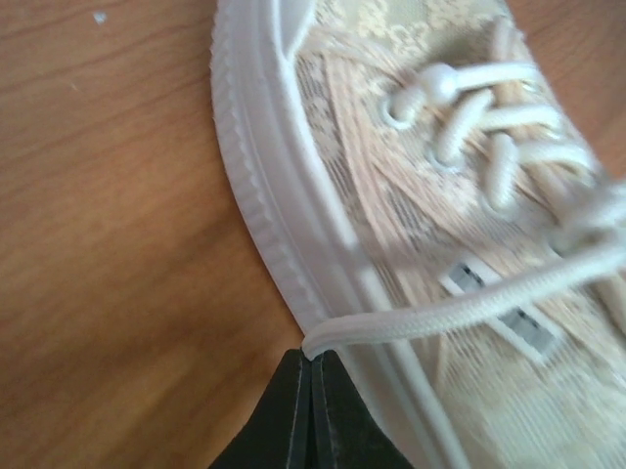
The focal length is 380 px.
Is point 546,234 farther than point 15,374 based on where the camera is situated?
Yes

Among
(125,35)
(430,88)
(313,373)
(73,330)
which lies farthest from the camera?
(430,88)

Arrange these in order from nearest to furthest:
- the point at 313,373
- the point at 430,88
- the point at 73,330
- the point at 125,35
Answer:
1. the point at 313,373
2. the point at 73,330
3. the point at 125,35
4. the point at 430,88

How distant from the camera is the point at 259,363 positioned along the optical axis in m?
0.12

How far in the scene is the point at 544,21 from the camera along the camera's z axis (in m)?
0.20

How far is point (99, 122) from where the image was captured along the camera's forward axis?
114mm

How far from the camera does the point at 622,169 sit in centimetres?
19.7

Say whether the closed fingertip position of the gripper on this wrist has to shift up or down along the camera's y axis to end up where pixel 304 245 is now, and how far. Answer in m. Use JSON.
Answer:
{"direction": "up", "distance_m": 0.032}

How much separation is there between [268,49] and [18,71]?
0.07 metres

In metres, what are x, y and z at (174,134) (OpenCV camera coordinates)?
(-0.043, -0.033, 0.122)

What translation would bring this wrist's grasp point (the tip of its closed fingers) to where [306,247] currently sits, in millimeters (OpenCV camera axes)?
(-1, -31, 12)

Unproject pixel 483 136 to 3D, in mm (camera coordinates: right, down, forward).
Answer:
(74, -43, 161)

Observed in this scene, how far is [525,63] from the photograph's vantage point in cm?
18.3

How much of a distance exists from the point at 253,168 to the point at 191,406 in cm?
6.9

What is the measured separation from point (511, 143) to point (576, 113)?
2.40 inches

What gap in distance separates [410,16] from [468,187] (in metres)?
0.07

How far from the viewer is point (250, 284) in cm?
11.9

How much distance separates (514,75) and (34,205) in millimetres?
198

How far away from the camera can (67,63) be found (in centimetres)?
11.5

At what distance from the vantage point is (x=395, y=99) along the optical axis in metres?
0.14

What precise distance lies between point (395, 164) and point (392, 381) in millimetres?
71

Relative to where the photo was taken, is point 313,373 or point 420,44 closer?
point 313,373

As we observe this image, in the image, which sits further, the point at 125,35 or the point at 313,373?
the point at 125,35

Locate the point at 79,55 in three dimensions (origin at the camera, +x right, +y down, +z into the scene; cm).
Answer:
(-7.1, -5.6, 11.7)

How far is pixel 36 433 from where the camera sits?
9.3 centimetres

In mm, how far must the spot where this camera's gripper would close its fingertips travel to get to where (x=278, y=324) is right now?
27

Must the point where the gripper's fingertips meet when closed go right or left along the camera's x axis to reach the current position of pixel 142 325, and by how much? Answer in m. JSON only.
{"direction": "left", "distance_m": 0.047}
